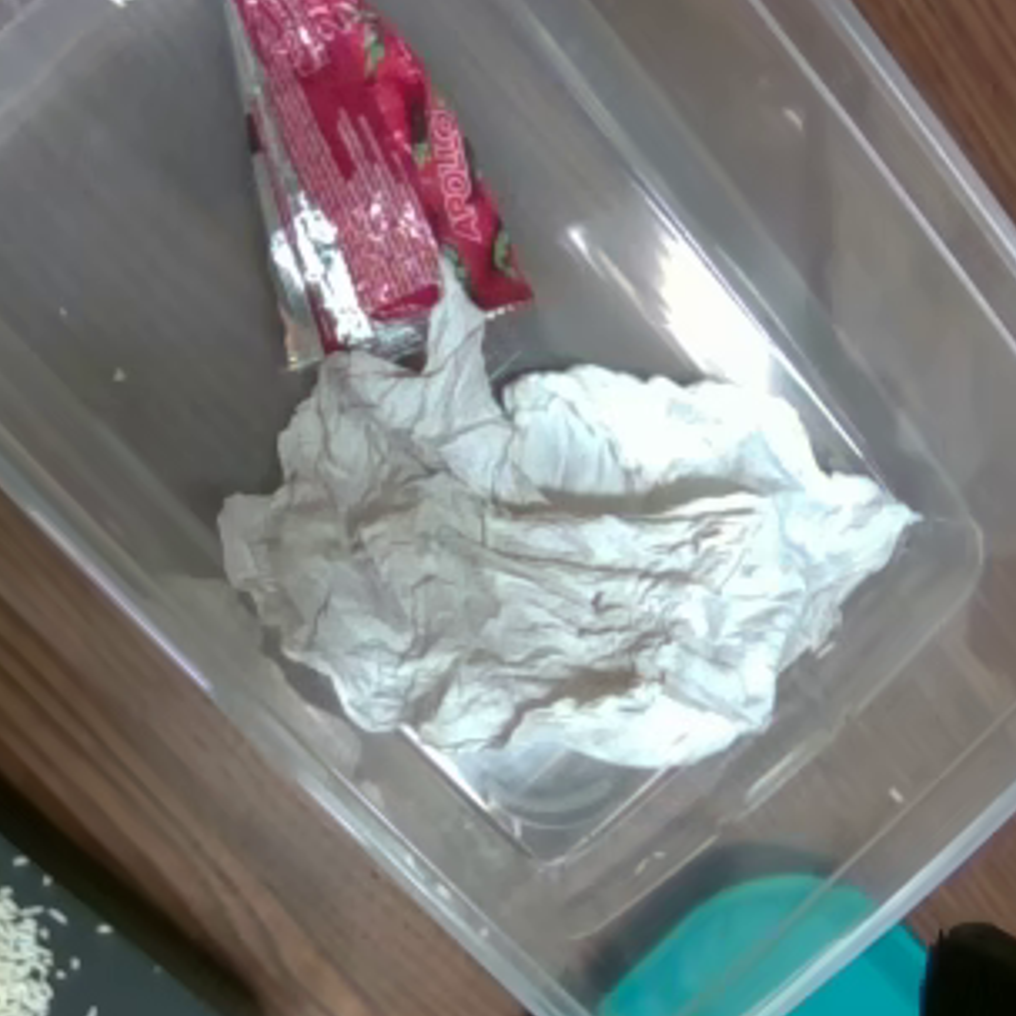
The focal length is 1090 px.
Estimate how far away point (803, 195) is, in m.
0.317
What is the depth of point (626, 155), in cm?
31.3
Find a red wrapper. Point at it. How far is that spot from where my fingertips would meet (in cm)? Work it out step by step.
Where the fingertips would meet: at (400, 967), depth ≈ 9.5 cm
Red wrapper: at (379, 205), depth ≈ 27.2 cm
Forward = object depth - fingertip depth = 27.2 - 9.5 = 17.7 cm
Right of the fingertips ≈ -0.7 cm
Down from the fingertips ≈ -12.8 cm
Distance = sqrt(forward^2 + right^2 + down^2) = sqrt(17.7^2 + (-0.7)^2 + (-12.8)^2) = 21.9 cm
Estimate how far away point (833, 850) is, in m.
0.343
